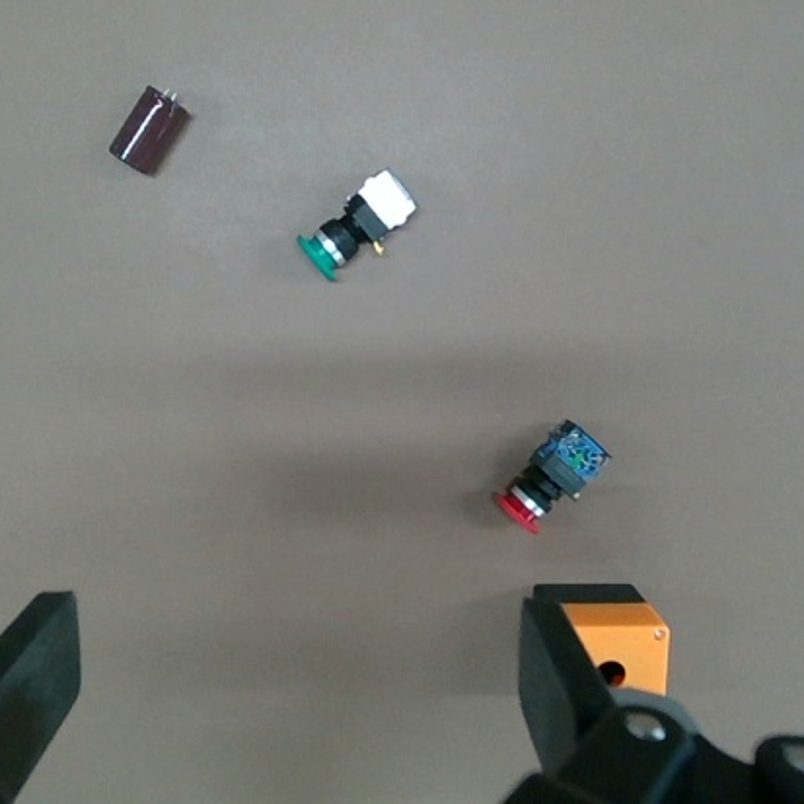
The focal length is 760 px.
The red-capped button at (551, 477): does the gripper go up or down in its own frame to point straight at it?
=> down
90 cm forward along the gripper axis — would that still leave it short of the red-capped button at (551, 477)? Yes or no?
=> No.
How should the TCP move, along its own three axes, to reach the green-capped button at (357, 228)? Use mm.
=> right: 15; up: 94; forward: 348
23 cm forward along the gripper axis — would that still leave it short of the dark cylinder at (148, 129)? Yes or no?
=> Yes.
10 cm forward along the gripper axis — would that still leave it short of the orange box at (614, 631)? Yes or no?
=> Yes.
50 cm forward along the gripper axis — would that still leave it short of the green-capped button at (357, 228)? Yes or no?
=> No.
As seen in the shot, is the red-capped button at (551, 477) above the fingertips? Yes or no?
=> Yes.
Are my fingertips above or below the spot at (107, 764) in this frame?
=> Above.
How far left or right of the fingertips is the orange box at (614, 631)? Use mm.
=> right: 185
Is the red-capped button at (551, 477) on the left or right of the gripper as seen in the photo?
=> right
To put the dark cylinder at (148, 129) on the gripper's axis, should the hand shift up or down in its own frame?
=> up
